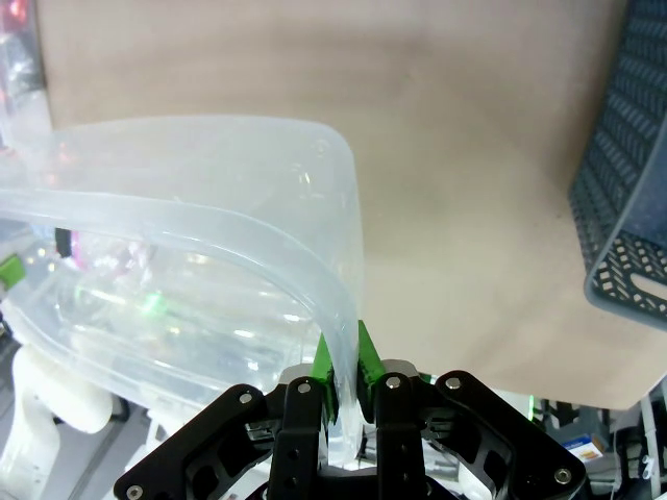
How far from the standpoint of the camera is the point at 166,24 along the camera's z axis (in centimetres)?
30.8

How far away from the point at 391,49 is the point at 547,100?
13.8 cm

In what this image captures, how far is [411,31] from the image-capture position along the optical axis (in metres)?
0.263

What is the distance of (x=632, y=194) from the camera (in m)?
0.177

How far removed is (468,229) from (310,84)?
0.675ft

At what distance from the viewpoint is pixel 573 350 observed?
40.9 centimetres

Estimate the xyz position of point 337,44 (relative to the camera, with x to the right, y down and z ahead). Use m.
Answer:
(0.003, -0.182, 0.286)

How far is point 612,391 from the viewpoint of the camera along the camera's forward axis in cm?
43.0

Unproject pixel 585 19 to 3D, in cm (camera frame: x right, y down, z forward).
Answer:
(19.8, -18.8, 20.5)

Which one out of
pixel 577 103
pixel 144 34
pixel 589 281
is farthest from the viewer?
pixel 144 34

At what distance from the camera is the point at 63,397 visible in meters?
0.551

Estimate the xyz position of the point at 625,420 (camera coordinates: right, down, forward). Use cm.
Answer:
(166.8, 93.2, 153.7)

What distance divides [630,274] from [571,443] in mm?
1439

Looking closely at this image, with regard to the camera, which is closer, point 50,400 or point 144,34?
point 144,34

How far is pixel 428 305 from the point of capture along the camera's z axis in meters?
0.434

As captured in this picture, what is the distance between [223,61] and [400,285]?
0.308 m

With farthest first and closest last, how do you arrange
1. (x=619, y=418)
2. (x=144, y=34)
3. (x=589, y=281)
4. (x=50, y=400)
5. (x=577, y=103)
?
1. (x=619, y=418)
2. (x=50, y=400)
3. (x=144, y=34)
4. (x=577, y=103)
5. (x=589, y=281)

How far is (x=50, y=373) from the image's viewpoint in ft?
1.860

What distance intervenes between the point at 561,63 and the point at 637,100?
8.1cm

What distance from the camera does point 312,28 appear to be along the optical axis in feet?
0.928

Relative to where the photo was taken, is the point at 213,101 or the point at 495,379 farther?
the point at 495,379

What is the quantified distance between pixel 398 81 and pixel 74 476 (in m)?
3.204
